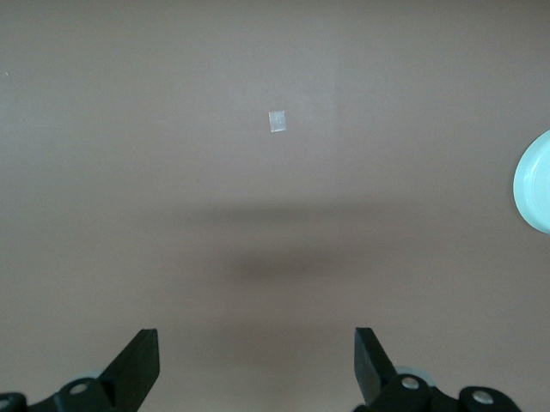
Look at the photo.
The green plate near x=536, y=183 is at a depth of 51 cm.
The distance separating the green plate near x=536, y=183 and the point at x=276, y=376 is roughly 54 cm.
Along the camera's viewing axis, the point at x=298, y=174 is 53 cm out.
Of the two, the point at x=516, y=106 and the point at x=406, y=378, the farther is the point at x=516, y=106.
